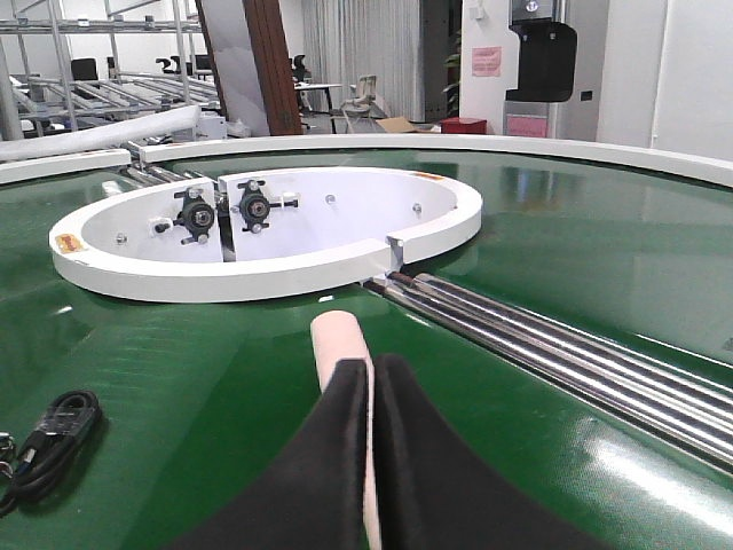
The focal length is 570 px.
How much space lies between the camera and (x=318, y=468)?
0.249ft

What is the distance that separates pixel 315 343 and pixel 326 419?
1.112ft

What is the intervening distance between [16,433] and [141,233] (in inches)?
22.62

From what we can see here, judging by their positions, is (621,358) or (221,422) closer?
(221,422)

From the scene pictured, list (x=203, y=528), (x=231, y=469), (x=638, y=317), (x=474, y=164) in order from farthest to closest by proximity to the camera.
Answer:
(x=474, y=164) > (x=638, y=317) > (x=231, y=469) > (x=203, y=528)

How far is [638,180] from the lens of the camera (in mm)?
1131

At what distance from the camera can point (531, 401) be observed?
434 mm

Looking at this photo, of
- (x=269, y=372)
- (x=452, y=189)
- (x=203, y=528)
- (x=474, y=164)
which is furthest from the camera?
(x=474, y=164)

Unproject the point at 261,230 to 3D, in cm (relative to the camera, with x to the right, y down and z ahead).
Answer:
(-21.5, -4.8, 113.3)

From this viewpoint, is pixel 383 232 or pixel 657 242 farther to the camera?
pixel 383 232

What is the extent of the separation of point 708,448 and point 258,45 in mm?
1854

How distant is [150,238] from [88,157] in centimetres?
57.2

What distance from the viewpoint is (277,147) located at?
1635mm

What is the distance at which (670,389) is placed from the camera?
17.61 inches

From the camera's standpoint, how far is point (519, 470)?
0.364 meters

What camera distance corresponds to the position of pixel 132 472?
37.5 cm

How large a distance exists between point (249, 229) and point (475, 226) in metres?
0.508

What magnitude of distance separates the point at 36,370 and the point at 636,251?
2.283ft

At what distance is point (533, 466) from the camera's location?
1.203 feet

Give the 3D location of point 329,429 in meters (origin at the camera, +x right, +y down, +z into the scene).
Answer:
(-0.006, 0.027, 0.087)

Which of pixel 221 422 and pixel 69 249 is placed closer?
pixel 221 422

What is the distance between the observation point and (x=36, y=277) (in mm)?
714

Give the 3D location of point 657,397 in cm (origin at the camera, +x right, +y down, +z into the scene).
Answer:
(22.0, 10.9, 43.7)
